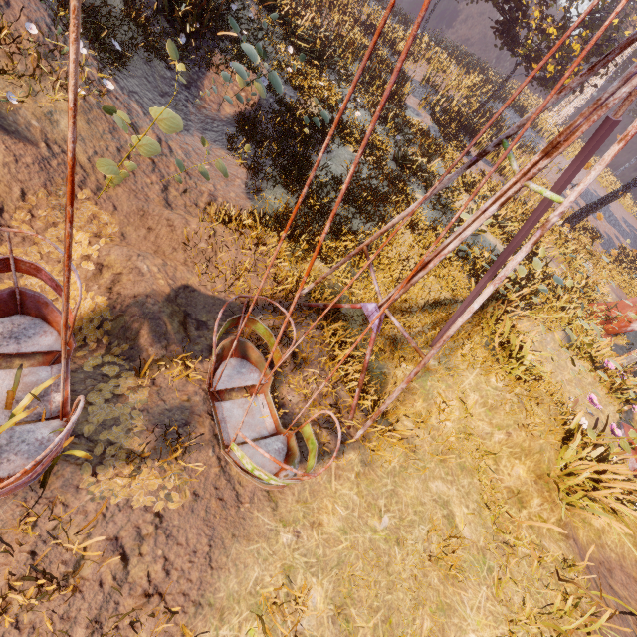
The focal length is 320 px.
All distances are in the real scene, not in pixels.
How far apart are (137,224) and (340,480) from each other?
20.1ft

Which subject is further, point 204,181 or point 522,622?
point 204,181

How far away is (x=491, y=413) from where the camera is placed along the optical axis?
23.0 feet

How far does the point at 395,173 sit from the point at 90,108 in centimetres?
1031

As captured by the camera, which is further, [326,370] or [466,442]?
[466,442]

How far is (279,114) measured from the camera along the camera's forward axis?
10.6 metres

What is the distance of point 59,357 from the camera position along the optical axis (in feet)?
12.9

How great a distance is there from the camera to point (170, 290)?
17.7ft

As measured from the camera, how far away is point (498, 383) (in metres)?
7.35

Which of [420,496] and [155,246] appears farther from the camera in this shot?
[155,246]

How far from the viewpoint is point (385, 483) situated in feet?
17.1

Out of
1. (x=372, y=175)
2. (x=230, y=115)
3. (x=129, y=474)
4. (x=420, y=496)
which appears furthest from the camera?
(x=372, y=175)

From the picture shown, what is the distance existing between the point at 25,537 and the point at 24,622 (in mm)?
712

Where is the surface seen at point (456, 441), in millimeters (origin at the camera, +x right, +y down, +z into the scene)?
(2849, 2540, 6582)

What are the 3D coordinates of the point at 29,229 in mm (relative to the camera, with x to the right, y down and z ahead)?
(-4759, -1466, 5242)

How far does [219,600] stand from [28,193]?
660 cm

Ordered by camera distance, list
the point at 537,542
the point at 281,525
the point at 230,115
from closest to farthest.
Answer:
the point at 281,525 < the point at 537,542 < the point at 230,115

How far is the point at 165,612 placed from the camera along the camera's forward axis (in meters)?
3.06

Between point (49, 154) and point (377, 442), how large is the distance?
762 cm

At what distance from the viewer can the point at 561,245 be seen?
19.6 meters

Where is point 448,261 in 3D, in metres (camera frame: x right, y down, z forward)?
(4.14, -1.82, 10.16)

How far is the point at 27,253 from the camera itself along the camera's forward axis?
16.8 feet

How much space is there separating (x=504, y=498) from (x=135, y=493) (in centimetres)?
663
